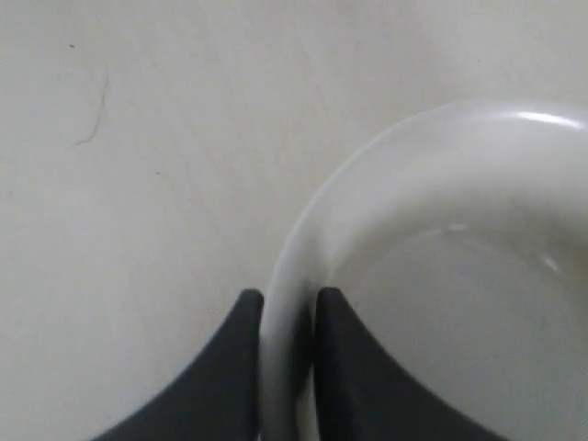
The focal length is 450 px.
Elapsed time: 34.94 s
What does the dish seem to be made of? It looks like glazed ceramic or a smooth, glossy plastic.
Depth reading at the point at [29, 68]? ~167 millimeters.
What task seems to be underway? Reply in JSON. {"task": "gripping or releasing a round white dish by its rim"}
Which object has the greater depth, the point at [172, 409] or the point at [244, 300]? The point at [244, 300].
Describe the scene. A round, glossy white dish sits on a pale, slightly marked surface, partly cut off by the right edge of the view. Two dark gripper fingers reach in from the bottom, one on each side of the dish's rim. A thin, curved dark strand lies on the surface at the upper left.
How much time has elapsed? The elapsed time is 34.94 s.
What's the camera's distance to the white bowl located at [459, 275]? ~141 millimeters.
